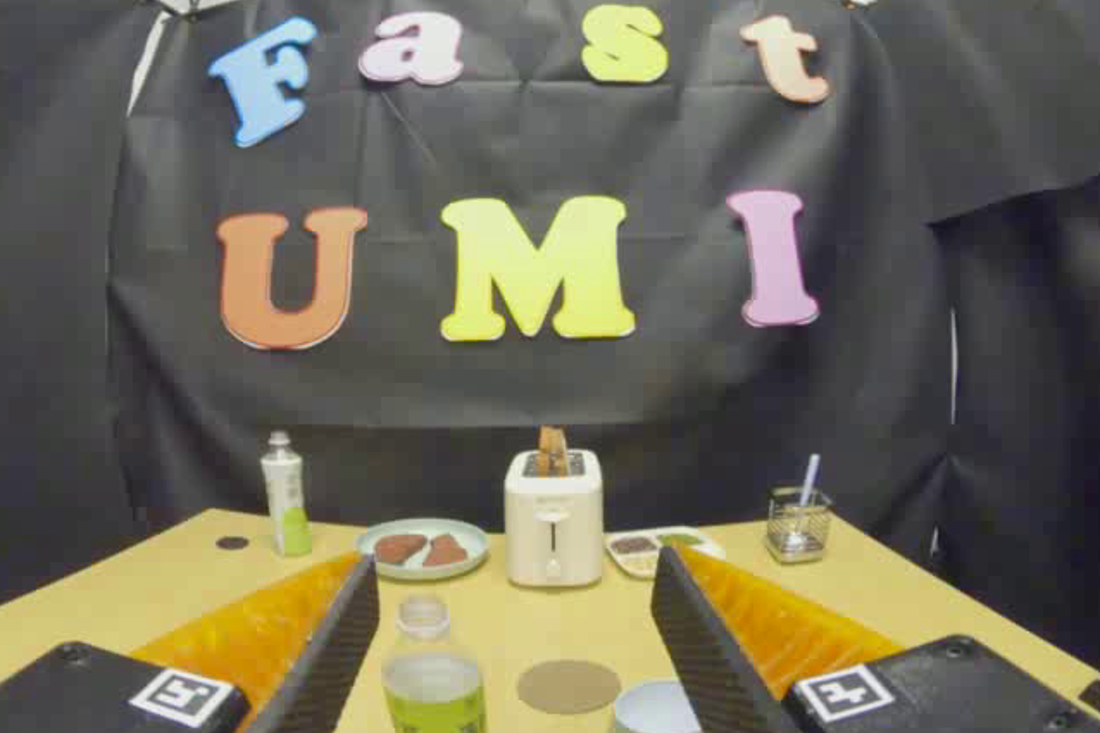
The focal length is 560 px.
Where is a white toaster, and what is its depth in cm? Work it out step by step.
Position in the image: (552, 516)
Opposite edges: (504, 518), (602, 518)
Size in the image = 602 − 504 = 98 px
Actual size ≈ 12.4 cm
Distance = focal length × actual size / size in the image = 560 × 12.4 / 98 = 70.9 cm
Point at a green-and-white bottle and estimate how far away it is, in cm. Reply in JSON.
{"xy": [287, 497], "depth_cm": 73.9}
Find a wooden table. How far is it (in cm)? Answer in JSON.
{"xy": [126, 595], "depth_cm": 46.9}
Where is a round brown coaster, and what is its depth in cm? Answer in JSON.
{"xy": [569, 687], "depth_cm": 41.0}
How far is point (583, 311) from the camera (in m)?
1.002
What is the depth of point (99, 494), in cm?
83.6
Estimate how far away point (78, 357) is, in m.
0.845
